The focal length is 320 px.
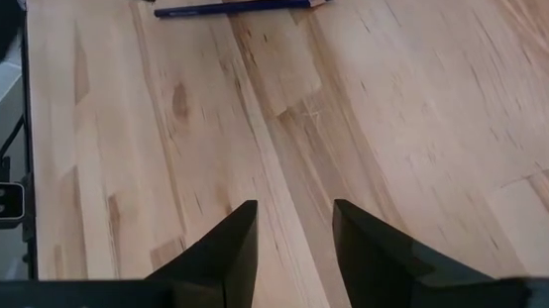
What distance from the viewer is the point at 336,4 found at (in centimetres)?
19.7

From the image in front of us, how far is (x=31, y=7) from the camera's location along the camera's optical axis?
1.562 feet

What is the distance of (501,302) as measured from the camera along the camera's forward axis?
0.132 ft

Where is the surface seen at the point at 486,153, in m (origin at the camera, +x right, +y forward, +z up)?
(0.094, 0.144, 0.000)

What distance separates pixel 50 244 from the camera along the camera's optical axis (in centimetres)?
33.3

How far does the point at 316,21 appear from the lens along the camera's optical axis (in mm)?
203

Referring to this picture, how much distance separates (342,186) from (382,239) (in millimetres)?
101

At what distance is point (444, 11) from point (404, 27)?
19mm

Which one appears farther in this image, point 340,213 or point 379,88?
point 379,88

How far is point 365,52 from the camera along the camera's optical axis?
18.2 cm

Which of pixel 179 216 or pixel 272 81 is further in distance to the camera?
pixel 179 216

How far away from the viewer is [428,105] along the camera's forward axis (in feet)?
0.526

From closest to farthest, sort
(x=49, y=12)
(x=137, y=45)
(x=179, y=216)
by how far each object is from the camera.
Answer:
1. (x=179, y=216)
2. (x=137, y=45)
3. (x=49, y=12)

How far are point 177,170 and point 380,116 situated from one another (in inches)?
6.05

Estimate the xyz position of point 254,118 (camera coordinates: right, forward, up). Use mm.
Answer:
(-14, 216, 24)

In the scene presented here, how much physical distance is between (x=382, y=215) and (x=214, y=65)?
16.2 cm

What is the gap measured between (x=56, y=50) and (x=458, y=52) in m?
0.448

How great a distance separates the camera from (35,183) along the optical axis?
37.4 cm

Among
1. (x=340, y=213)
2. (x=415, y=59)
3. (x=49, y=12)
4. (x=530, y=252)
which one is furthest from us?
(x=49, y=12)

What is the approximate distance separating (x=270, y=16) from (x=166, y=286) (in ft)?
0.719

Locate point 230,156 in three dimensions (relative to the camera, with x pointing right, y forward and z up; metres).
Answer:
(-0.030, 0.221, -0.002)

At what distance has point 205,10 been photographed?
0.258 m

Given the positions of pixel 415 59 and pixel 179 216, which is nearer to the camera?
pixel 415 59
